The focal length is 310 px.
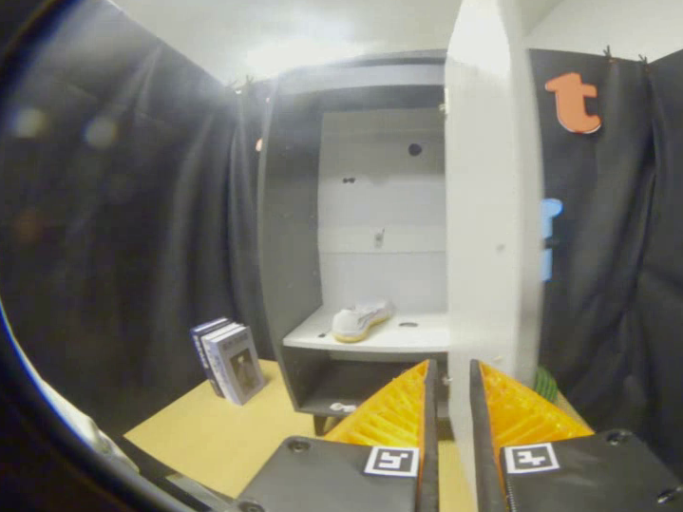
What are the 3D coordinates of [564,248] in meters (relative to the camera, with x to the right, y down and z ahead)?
(0.651, -0.019, 0.749)

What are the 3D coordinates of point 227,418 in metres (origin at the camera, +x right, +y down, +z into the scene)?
(-0.368, 0.498, 0.713)

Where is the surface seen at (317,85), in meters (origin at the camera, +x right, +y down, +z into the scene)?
(-0.080, -0.388, 0.551)

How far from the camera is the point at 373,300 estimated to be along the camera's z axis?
751 millimetres

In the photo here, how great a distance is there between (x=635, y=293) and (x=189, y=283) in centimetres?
148.3

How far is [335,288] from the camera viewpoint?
85.5 centimetres

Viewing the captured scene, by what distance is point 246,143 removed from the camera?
3.673 feet

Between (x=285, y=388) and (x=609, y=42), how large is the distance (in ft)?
6.034

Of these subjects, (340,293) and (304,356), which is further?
(340,293)

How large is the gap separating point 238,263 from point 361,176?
0.604 metres

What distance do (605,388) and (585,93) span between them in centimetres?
126.8

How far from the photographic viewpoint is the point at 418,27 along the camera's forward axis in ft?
4.393

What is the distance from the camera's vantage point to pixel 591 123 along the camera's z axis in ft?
1.993

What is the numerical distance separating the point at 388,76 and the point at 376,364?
79.7cm

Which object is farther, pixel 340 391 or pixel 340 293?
pixel 340 293

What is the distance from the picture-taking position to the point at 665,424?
1.487 ft

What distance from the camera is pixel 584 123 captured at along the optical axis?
2.028ft

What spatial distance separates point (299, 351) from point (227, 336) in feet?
0.773

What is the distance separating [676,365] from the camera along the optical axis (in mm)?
460

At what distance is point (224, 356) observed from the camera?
29.51 inches

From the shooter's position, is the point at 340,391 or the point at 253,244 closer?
the point at 340,391
